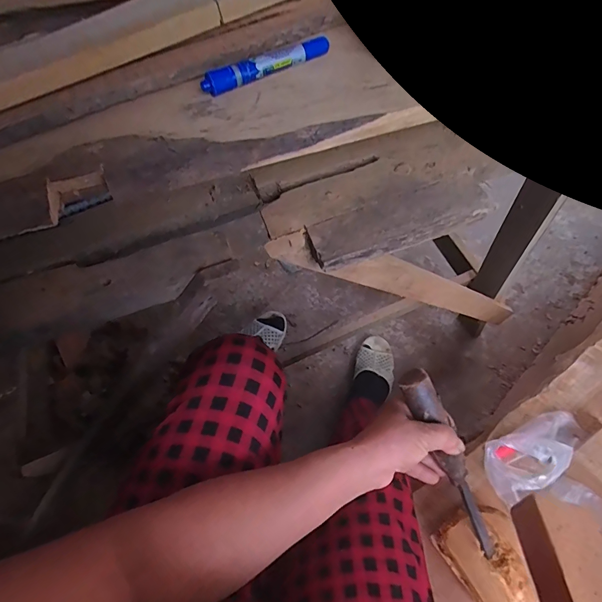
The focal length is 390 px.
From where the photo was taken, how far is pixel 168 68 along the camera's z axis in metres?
0.399

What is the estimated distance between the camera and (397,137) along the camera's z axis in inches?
18.67

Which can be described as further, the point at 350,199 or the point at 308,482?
the point at 350,199

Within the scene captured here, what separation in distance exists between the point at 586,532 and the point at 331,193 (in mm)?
398

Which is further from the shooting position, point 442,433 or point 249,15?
point 249,15

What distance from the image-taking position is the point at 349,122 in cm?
33.8

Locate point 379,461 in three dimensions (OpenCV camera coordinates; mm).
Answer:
(69, 141, 341)

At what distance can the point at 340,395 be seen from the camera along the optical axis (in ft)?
3.053

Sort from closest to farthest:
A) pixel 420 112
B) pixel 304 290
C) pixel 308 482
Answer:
1. pixel 308 482
2. pixel 420 112
3. pixel 304 290

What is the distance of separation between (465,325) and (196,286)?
0.858m

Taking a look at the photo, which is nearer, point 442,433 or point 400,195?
point 442,433

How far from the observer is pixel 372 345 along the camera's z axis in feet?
3.193

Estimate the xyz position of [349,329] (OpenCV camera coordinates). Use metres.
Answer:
(0.106, 0.061, 0.837)

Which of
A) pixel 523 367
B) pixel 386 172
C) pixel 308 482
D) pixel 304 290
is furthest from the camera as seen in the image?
pixel 304 290

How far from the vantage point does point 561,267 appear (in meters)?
1.118

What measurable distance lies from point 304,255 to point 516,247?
0.490m

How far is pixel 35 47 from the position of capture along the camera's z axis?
403 mm

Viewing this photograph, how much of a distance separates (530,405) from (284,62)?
58.4cm

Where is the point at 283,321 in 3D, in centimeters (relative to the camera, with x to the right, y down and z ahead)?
(-3.8, 4.4, 83.0)

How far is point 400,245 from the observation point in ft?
1.321

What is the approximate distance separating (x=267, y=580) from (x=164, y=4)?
0.585 m

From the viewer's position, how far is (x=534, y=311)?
1.049m

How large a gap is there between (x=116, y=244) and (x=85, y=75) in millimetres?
175
